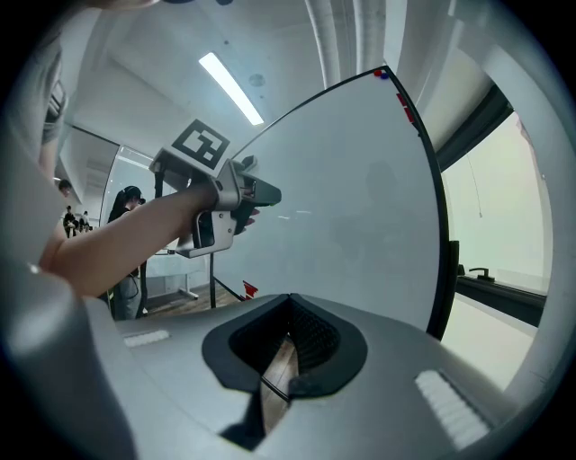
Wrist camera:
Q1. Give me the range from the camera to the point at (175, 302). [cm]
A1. Its depth is about 178.2 cm.

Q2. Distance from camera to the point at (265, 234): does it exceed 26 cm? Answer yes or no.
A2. yes

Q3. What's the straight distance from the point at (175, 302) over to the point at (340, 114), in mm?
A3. Close to 3090 mm.

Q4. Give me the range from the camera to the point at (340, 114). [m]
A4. Roughly 0.344 m.

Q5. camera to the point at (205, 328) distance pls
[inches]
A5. About 2.0 in.

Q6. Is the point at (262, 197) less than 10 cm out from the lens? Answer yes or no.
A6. no

